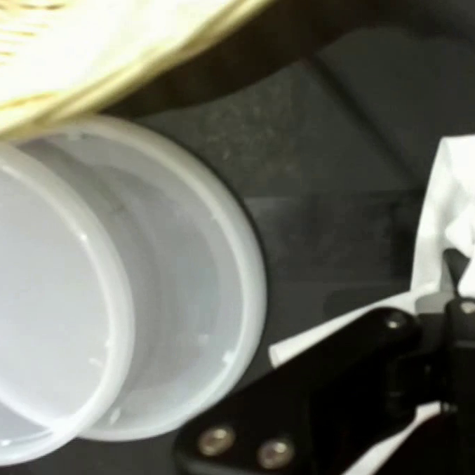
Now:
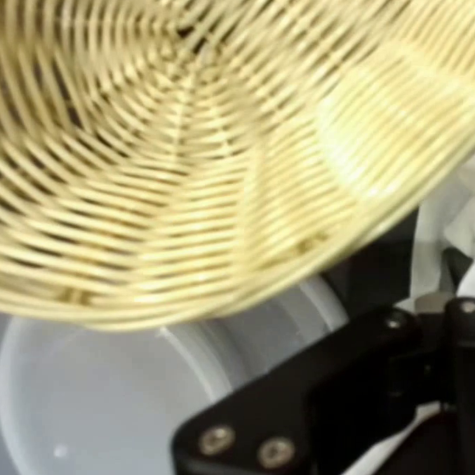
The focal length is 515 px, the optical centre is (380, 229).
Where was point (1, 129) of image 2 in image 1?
out of view
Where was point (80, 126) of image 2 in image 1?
out of view
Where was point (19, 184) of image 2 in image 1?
out of view
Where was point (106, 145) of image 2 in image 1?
out of view
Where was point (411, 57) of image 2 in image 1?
out of view
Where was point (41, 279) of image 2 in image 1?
out of view
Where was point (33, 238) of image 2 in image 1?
out of view
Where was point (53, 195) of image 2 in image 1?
out of view
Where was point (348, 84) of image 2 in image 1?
out of view
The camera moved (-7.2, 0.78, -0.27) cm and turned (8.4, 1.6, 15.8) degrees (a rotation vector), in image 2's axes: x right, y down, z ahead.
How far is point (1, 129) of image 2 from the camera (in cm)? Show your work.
In image 1: out of view, so can't triangulate
Estimated depth ≈ 14.3 cm
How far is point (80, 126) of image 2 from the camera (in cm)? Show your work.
In image 1: out of view, so can't triangulate
Estimated depth ≈ 15.7 cm
